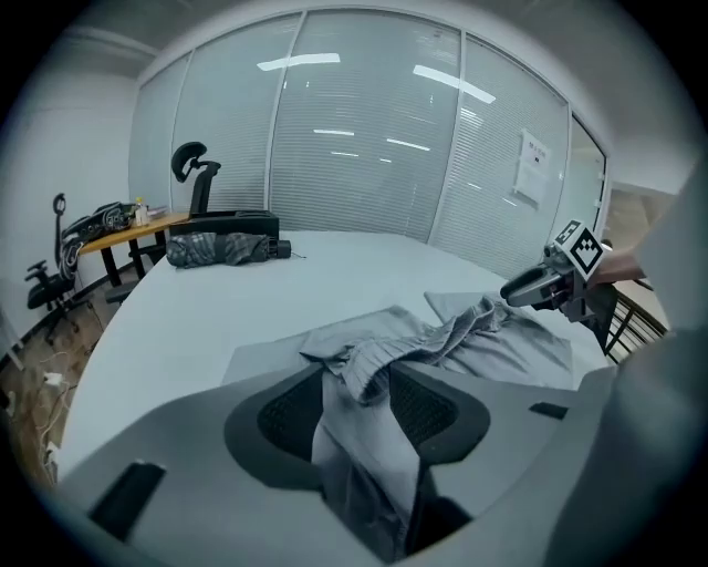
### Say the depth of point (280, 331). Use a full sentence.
In camera coordinates, point (280, 331) has a depth of 170 mm.

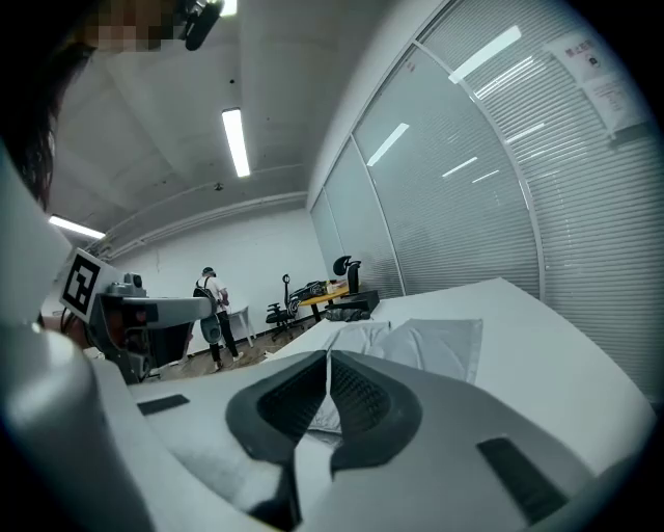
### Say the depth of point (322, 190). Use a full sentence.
In camera coordinates, point (322, 190) has a depth of 2490 mm.

